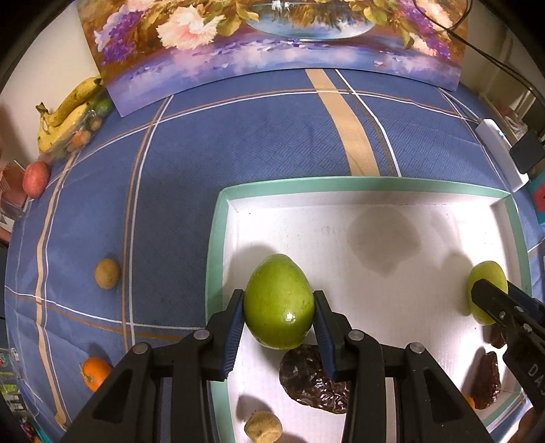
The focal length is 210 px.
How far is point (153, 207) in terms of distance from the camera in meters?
0.160

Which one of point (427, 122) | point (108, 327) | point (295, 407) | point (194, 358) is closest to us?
point (194, 358)

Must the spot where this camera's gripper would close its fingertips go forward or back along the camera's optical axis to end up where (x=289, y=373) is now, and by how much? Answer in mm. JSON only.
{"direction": "back", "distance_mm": 37}

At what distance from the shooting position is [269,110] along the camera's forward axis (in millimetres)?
182

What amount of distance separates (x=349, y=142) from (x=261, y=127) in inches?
3.19

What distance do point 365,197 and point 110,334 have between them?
243 millimetres

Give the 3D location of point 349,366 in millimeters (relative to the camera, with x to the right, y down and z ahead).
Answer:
(26, 45, 61)

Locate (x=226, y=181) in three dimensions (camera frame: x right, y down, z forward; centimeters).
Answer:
(-3.9, -4.7, 15.9)

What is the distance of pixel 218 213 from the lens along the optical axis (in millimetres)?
122

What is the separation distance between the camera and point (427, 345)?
0.110 meters

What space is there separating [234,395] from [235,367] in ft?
0.069

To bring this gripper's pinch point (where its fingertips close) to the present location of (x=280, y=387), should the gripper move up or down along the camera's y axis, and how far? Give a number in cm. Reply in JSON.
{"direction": "down", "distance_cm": 6.3}

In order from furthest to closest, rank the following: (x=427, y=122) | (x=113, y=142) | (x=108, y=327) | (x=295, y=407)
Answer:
(x=113, y=142)
(x=427, y=122)
(x=108, y=327)
(x=295, y=407)

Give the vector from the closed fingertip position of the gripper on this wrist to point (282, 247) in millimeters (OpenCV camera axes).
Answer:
(5, -29, 10)

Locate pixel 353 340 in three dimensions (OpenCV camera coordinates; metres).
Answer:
(0.030, 0.039, 0.070)

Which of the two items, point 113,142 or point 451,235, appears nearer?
point 451,235

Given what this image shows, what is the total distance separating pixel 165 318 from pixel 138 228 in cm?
8.2

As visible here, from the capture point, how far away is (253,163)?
161 millimetres

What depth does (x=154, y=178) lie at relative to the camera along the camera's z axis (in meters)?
0.169

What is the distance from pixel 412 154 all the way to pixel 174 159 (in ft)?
0.743

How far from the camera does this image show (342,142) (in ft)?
0.522

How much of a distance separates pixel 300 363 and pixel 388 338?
6.8 centimetres

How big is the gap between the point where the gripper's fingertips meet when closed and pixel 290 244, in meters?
0.034

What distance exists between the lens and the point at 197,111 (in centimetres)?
19.6

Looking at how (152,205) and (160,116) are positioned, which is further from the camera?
(160,116)

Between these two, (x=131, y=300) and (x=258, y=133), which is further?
(x=258, y=133)

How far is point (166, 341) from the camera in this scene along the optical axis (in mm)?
128
